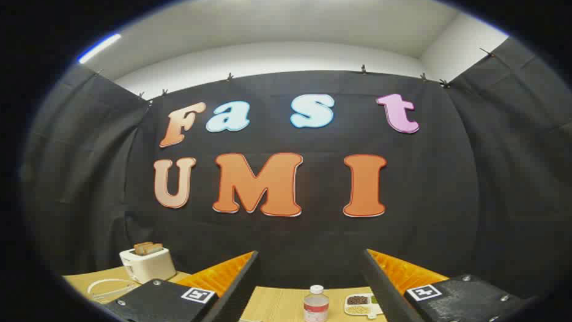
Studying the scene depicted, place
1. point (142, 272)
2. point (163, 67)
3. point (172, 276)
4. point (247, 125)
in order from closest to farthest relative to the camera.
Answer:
point (142, 272), point (172, 276), point (247, 125), point (163, 67)

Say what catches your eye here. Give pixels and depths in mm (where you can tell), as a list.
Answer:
- white toaster (147, 262): 489 mm
- small clear bottle (315, 305)
- wooden table (284, 318)
- white cable (107, 289)

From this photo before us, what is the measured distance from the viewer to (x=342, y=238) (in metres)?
0.645

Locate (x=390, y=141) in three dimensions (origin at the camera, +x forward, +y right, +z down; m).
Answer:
(0.715, 0.391, -0.095)

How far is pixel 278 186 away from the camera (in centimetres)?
73.2

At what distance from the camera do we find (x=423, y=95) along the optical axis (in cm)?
75.1

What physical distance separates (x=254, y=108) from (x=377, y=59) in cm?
71.7

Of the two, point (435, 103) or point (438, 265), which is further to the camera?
point (435, 103)

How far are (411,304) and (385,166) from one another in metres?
0.701

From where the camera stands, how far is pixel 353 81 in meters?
0.820

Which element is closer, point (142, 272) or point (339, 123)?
point (142, 272)

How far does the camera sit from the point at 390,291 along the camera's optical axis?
7.7 centimetres

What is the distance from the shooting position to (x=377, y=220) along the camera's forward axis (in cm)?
64.3

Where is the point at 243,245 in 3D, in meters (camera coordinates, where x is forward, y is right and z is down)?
(0.698, -0.156, 0.301)

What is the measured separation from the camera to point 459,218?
1.870 feet

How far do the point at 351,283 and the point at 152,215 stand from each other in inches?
36.41

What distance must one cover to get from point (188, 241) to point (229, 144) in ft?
1.425

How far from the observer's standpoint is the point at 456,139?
2.183 feet
